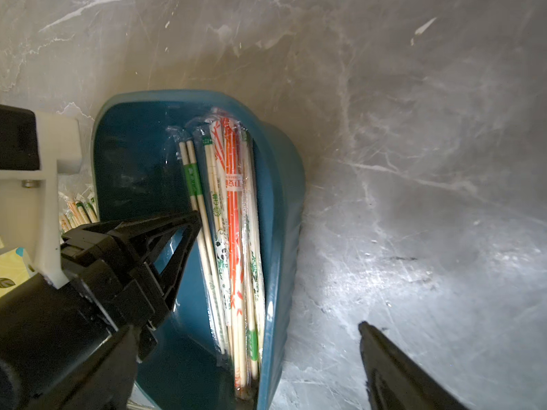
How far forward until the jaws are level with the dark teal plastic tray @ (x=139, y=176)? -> Around 0.138 m
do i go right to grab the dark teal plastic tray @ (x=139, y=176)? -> No
